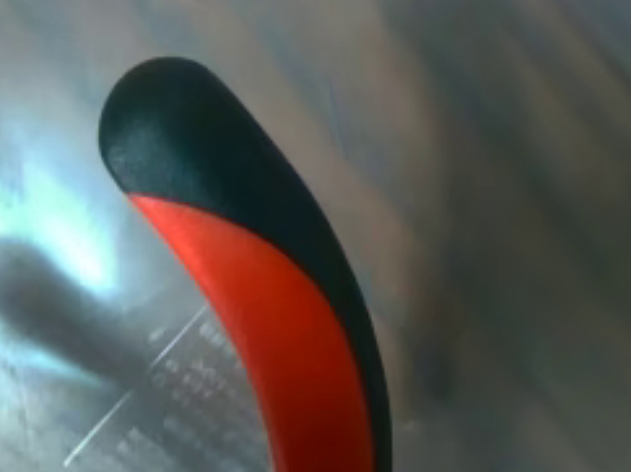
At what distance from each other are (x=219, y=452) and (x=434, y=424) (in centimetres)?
3.4

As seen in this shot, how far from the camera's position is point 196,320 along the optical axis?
12.8cm

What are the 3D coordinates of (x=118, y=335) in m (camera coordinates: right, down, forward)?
(-0.030, 0.015, 0.128)

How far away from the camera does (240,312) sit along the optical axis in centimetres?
7.3

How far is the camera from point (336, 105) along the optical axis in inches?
4.84

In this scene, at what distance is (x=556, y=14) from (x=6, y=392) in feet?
0.326

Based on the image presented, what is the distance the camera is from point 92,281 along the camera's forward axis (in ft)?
0.414

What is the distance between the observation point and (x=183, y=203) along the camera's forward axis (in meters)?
0.071

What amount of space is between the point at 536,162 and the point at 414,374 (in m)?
0.037

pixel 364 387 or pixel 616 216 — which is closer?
pixel 364 387

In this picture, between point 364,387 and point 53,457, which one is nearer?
point 364,387

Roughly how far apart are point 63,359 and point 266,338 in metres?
0.066

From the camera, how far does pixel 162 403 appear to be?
0.130m

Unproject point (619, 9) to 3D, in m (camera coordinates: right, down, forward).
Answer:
(0.043, -0.032, 0.122)

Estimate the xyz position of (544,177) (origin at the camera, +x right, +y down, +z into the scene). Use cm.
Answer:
(3.4, -0.8, 12.5)

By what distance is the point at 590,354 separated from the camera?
13.0 cm

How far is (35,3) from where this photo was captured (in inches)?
4.73

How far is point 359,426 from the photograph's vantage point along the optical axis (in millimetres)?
74

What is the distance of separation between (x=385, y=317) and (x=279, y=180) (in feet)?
0.193

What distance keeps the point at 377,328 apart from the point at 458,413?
0.019 m
